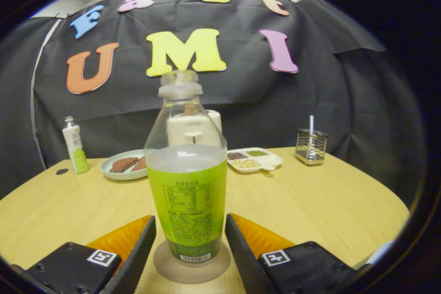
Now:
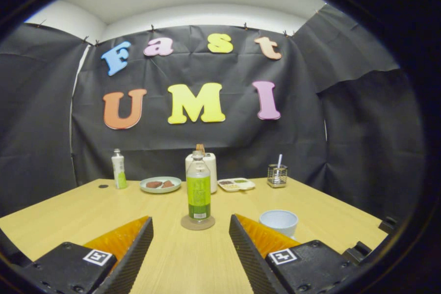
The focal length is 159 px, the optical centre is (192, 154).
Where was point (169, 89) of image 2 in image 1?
[149, 37]
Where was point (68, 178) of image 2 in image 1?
[37, 164]
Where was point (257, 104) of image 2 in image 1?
[268, 53]
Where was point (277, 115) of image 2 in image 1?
[295, 69]
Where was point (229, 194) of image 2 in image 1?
[244, 177]
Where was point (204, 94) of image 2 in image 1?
[196, 40]
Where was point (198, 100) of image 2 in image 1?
[188, 46]
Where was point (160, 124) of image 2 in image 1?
[137, 79]
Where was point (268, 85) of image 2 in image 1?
[279, 35]
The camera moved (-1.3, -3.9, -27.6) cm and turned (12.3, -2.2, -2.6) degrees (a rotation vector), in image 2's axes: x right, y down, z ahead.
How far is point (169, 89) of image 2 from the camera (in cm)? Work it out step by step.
Same point in image 1: (149, 37)
Lens distortion: too large to triangulate
Depth ≈ 88.7 cm
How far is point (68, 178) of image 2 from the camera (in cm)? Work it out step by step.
Same point in image 1: (37, 164)
Lens distortion: too large to triangulate
Depth ≈ 85.0 cm
